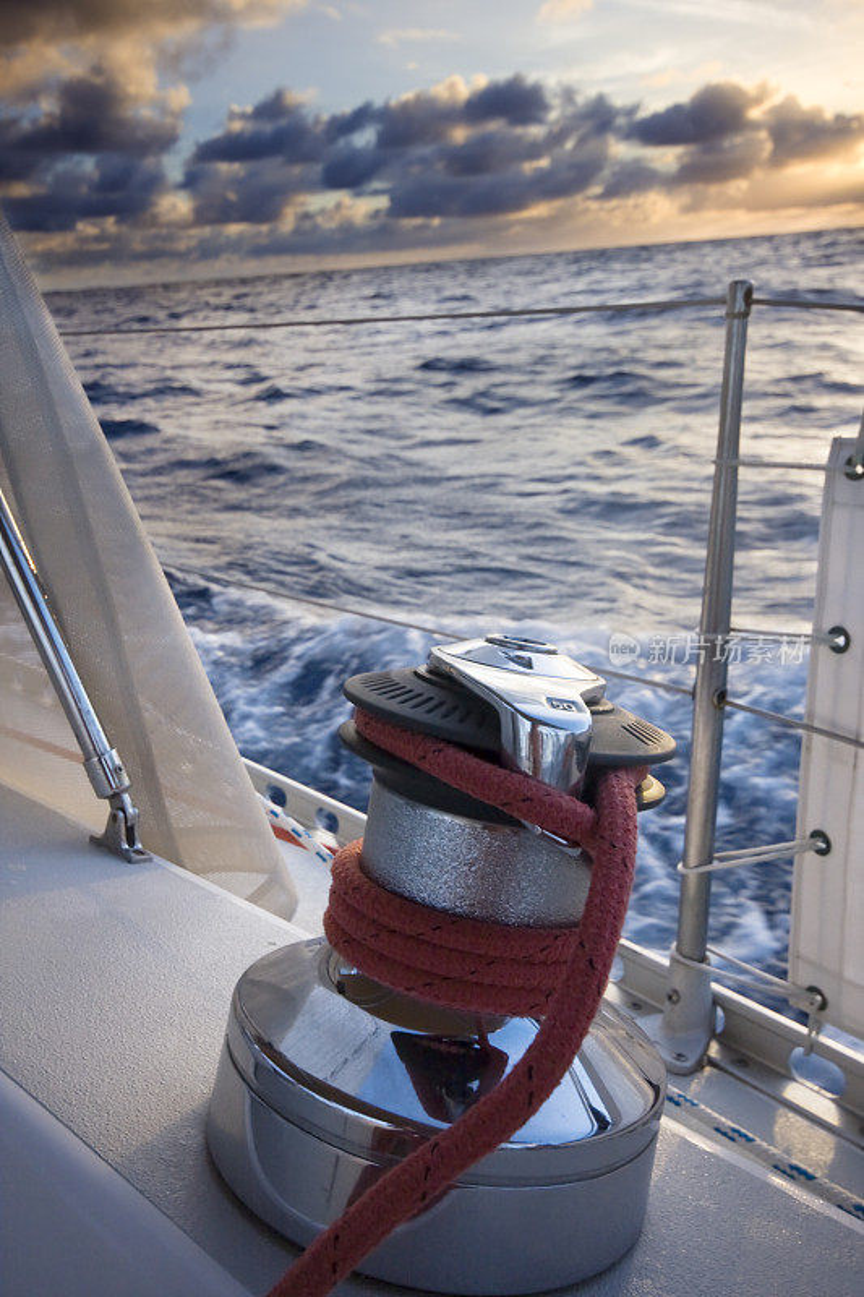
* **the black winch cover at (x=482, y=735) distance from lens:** 71.2 centimeters.
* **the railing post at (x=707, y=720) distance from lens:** 131.7 centimeters.
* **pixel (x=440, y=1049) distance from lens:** 73.0 centimeters.
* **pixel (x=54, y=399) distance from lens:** 104.8 centimeters.
